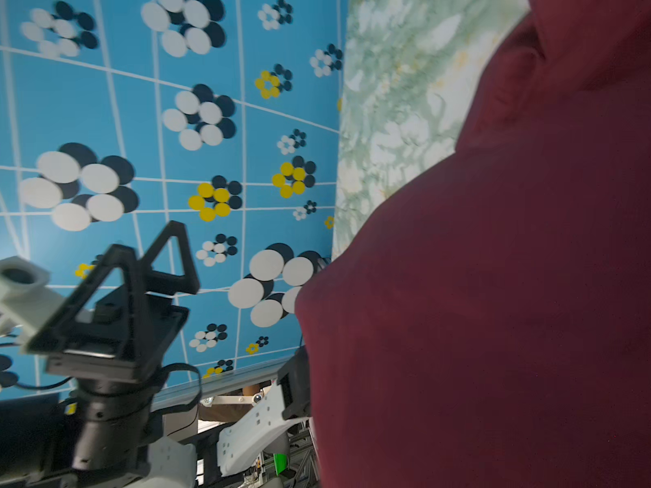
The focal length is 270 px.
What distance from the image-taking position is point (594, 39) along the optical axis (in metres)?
0.122

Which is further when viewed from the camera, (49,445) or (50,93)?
(50,93)

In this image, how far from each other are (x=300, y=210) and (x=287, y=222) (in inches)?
1.61

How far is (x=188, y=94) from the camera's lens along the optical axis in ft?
1.704

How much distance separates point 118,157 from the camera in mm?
526

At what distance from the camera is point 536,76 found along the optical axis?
0.153 m

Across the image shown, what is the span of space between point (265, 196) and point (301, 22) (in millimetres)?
326

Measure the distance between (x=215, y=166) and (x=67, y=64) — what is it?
0.738 feet

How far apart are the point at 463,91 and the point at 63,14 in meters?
0.565

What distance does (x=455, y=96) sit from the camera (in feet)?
0.837

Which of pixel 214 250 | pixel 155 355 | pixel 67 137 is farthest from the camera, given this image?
pixel 214 250

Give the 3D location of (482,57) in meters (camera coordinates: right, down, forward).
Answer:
(0.142, -0.159, 0.224)

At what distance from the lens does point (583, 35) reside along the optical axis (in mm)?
126

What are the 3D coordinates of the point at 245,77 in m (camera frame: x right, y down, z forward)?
(-0.145, -0.295, 0.533)

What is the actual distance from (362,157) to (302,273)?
37.3 centimetres

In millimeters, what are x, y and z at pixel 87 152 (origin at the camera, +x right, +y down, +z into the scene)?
(-383, -143, 512)

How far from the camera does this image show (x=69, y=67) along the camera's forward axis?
46.8cm

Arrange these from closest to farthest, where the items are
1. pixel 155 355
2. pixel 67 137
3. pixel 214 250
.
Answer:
pixel 155 355
pixel 67 137
pixel 214 250

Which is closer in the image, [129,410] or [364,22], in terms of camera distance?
[129,410]

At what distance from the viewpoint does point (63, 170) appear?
513mm

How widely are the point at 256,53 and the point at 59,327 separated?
0.494 meters

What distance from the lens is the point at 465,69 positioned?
24.1 cm

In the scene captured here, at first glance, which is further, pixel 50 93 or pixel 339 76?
pixel 339 76
